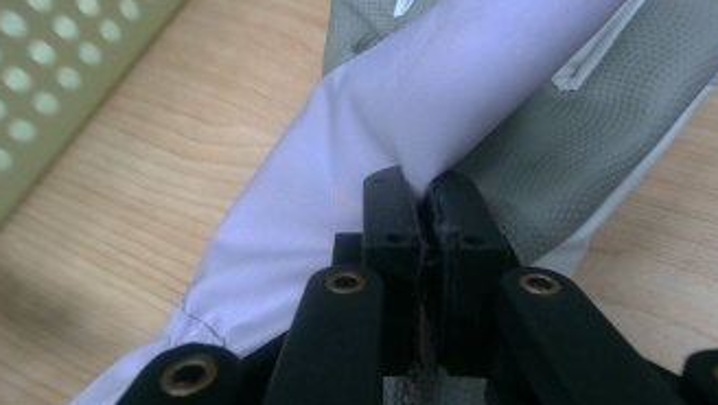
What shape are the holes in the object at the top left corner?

The holes are round.

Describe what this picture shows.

A black robotic gripper is closed on or near pale lavender and grey fabric lying on a light wood-grain surface, with part of a green item visible in the corner.

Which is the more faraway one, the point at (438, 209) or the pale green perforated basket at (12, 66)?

The pale green perforated basket at (12, 66)

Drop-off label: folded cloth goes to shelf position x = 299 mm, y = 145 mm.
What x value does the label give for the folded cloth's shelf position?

The label gives an x value of 299 mm.

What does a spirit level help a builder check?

It helps check whether a surface is perfectly horizontal or vertical.

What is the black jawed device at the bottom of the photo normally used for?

It is normally used for gripping and picking up objects.

